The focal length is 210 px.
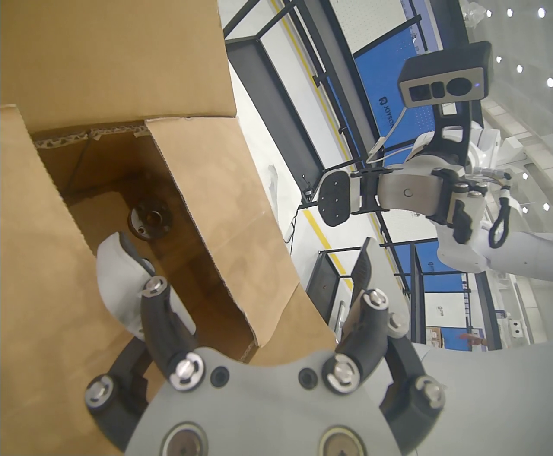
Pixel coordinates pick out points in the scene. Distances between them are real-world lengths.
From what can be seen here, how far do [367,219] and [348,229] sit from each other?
763mm

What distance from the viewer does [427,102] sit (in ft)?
0.57

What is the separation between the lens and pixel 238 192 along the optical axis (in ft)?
0.69

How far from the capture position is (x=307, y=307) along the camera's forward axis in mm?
282

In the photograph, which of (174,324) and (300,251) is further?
(300,251)

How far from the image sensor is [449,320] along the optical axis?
3484 mm

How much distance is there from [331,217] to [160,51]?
0.21m

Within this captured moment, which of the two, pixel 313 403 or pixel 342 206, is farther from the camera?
pixel 342 206

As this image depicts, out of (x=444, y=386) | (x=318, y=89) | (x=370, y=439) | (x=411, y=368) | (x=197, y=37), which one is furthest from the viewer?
(x=318, y=89)

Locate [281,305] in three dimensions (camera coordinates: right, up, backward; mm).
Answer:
(20, -86, -242)

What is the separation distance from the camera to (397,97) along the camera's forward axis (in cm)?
230.1

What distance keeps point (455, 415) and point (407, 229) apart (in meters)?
3.67

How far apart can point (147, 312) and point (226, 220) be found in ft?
0.42

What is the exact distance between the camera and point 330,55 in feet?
2.05

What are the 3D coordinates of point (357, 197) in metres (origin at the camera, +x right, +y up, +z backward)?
(0.101, 0.037, -0.222)

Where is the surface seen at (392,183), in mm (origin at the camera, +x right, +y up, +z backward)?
(130, 49, -206)

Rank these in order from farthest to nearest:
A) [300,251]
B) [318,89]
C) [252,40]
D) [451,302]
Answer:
[451,302]
[318,89]
[300,251]
[252,40]

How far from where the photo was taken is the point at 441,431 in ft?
0.83

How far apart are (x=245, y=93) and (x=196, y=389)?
611 mm

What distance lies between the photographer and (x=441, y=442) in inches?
9.63

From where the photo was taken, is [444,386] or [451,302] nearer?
[444,386]

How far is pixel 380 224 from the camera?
3.43m

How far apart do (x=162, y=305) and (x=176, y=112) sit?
16.1 centimetres
